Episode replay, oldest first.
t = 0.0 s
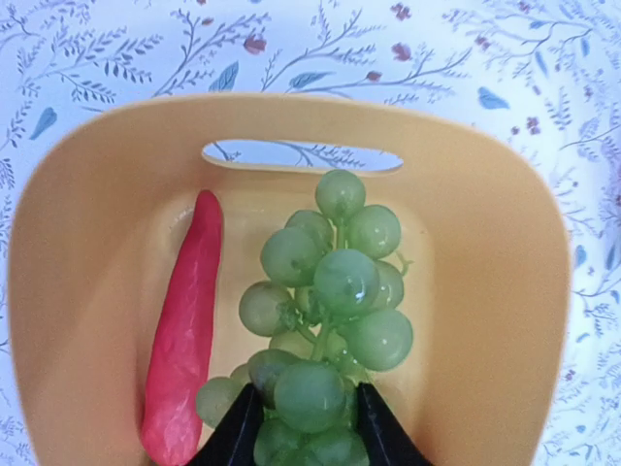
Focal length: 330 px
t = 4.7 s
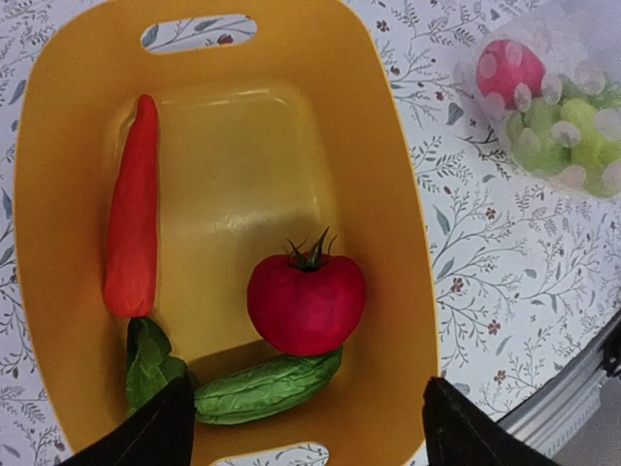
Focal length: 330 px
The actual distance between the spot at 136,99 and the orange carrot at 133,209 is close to 103 mm.
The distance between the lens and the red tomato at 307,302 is 192 mm.
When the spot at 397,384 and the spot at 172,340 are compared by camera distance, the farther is the spot at 172,340.
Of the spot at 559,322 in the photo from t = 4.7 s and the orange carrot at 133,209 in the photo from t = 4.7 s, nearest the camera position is the orange carrot at 133,209 in the photo from t = 4.7 s.
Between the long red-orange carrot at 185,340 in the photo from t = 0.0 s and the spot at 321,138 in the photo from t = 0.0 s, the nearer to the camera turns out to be the spot at 321,138 in the photo from t = 0.0 s.
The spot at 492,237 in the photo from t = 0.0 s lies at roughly 135 mm from the camera.
